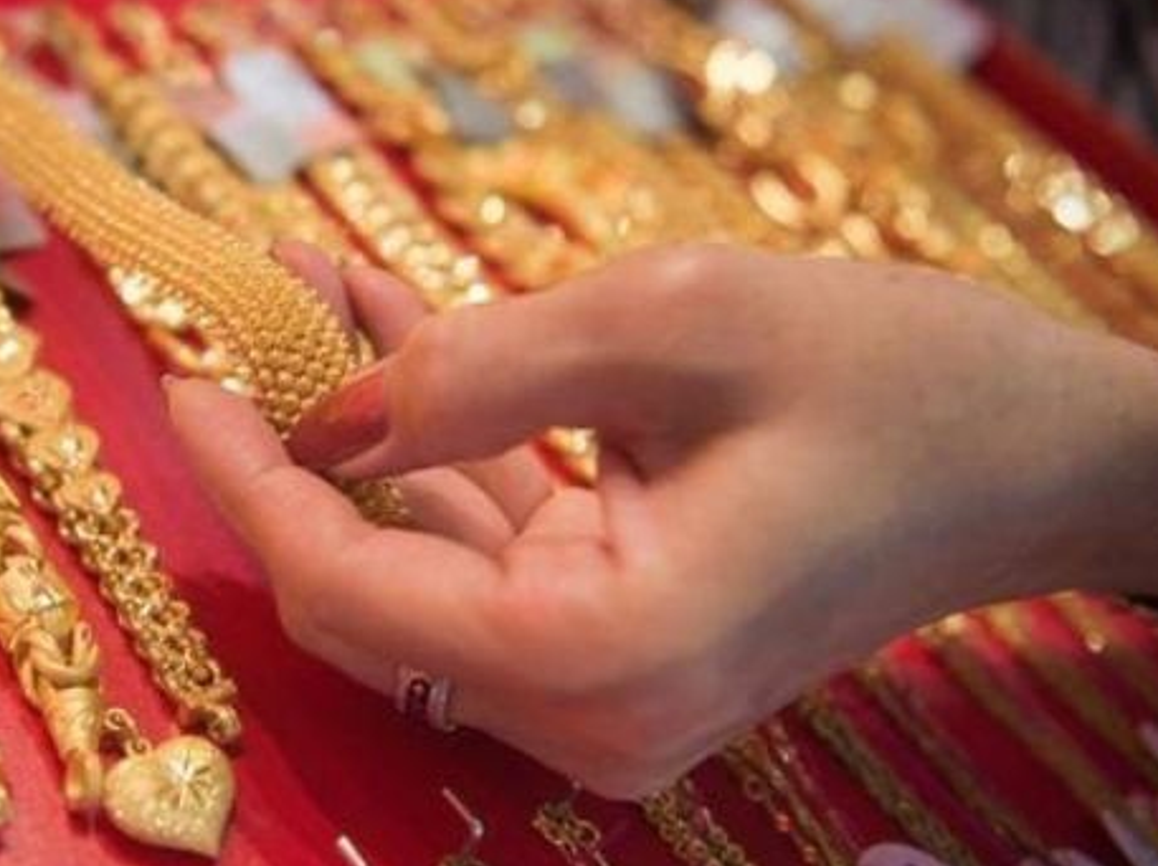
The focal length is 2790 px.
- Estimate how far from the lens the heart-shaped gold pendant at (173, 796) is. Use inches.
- Looks like 17.2 in.
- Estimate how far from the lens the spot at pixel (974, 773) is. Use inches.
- Looks like 20.2 in.
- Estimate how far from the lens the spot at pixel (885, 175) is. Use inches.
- Looks like 26.0 in.
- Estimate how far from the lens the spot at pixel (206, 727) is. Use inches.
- Looks like 17.9 in.
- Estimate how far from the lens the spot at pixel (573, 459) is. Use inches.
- Looks like 21.2 in.
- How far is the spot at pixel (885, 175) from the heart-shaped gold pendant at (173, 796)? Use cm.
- I get 29.4 cm.
